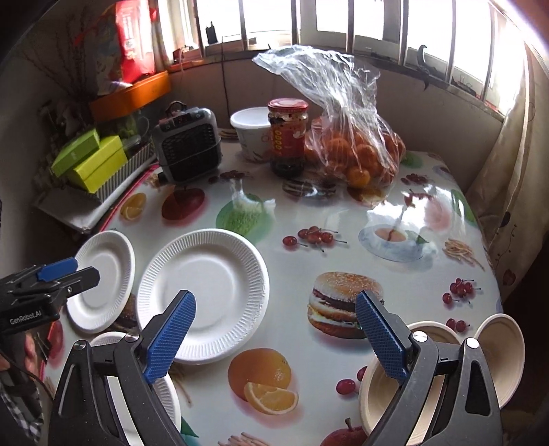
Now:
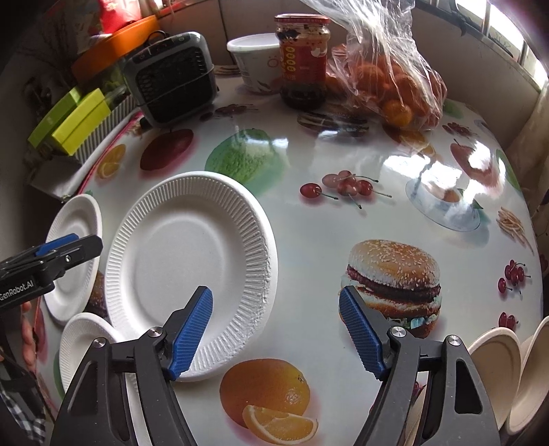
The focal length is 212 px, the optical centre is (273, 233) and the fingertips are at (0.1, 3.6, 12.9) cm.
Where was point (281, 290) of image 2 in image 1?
[271, 304]
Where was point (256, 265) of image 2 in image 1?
[256, 288]
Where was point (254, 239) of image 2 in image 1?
[254, 272]
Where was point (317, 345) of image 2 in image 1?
[295, 338]
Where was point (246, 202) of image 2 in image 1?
[249, 249]
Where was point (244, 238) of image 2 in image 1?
[248, 271]
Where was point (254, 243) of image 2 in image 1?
[255, 275]
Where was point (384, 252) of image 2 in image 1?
[339, 279]
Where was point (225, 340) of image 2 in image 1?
[234, 333]
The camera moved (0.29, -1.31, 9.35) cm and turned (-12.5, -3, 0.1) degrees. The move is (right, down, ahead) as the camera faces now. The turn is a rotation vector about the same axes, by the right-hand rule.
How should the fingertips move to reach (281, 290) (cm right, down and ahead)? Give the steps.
Same point in image 1: (271, 304)
Lens distortion: too large to triangulate
Depth by eye ≈ 15.3 cm
Right of the camera = (x - centre x) * depth / focal length = (281 - 273) * 15.3 / 212 = 0.6 cm
Down from the camera = (y - centre y) * depth / focal length = (290 - 233) * 15.3 / 212 = 4.1 cm
Offset = (right, down, depth) - fingertips = (0.6, 4.1, 15.3) - (0.1, 3.6, 12.9) = (0.5, 0.5, 2.4) cm
Between the fingers? no
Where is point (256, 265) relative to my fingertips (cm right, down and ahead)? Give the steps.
Same point in image 1: (256, 288)
Lens distortion: small
Without the rotation = (256, 288) rotated by (12.5, 3, -0.1) degrees = (268, 240)
Shift in y = 240 - 265 = -25 px
Pixels from centre = 240 - 233 = 7 px
Depth = (focal length * move down - pixels from centre * move ahead) / shift = (212 * (-1.31) - 7 * 9.35) / (-25) = (-277.72 - 65.45) / (-25) = -343.17 / (-25) = 13.7 cm
Right of the camera = (x - centre x) * depth / focal length = (256 - 273) * 13.7 / 212 = -1.1 cm
Down from the camera = (y - centre y) * depth / focal length = (265 - 233) * 13.7 / 212 = 2.1 cm
Offset = (right, down, depth) - fingertips = (-1.1, 2.1, 13.7) - (0.1, 3.6, 12.9) = (-1.2, -1.5, 0.8) cm
Between the fingers? maybe
